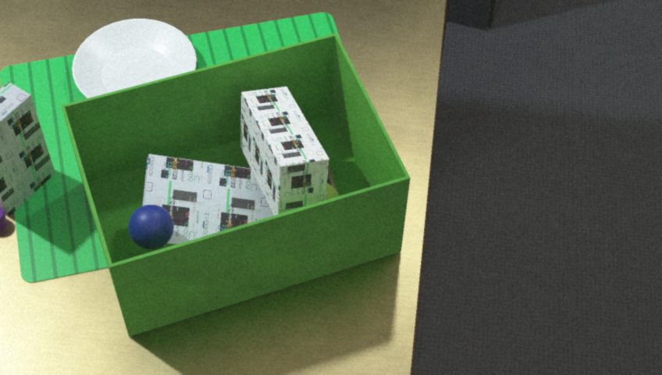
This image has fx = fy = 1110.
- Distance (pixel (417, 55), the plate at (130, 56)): 0.44 m.
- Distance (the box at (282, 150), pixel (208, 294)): 0.21 m.
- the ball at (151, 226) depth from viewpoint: 1.37 m.
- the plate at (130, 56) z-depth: 1.70 m.
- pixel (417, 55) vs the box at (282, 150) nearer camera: The box at (282, 150).
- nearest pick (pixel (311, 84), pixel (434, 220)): Pixel (311, 84).
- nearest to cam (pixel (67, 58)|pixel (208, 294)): Pixel (208, 294).
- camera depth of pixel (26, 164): 1.50 m.
